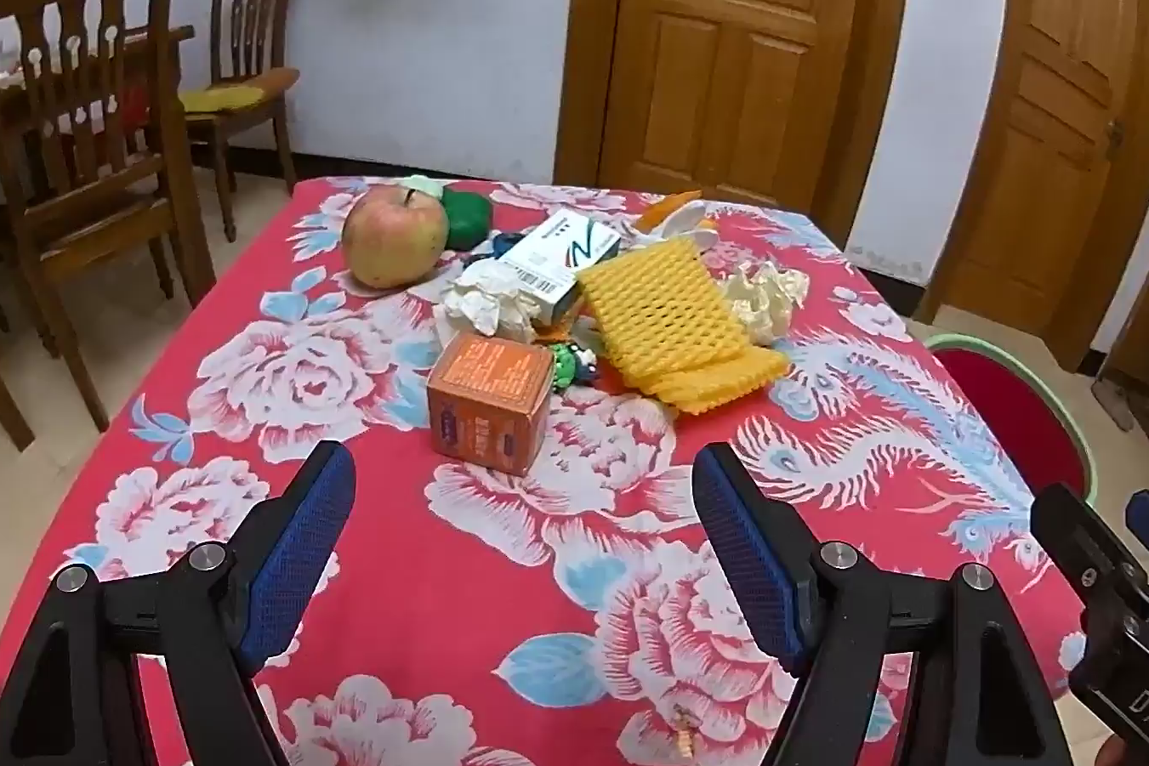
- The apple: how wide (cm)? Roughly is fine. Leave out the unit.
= 7
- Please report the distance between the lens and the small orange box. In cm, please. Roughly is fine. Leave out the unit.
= 23
